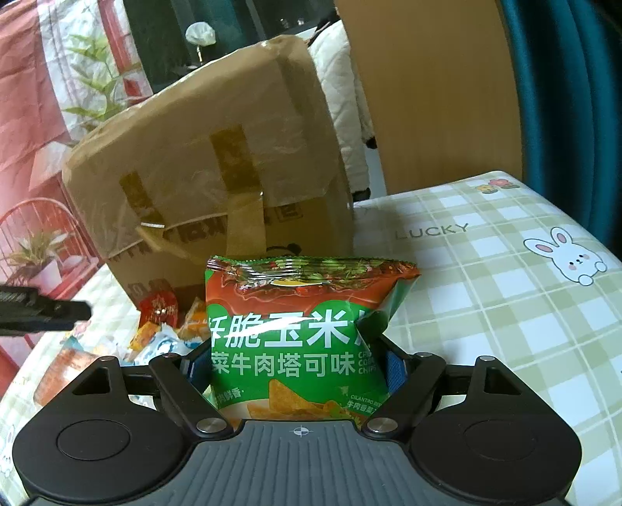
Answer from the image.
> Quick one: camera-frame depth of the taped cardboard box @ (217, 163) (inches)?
8.3 inches
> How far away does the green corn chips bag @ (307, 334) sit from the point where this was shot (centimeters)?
10.4 centimeters
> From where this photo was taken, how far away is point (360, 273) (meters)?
0.119 meters
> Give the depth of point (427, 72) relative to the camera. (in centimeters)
40.4 centimeters
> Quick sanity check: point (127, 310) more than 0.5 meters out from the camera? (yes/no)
No
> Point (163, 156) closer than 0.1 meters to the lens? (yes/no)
No
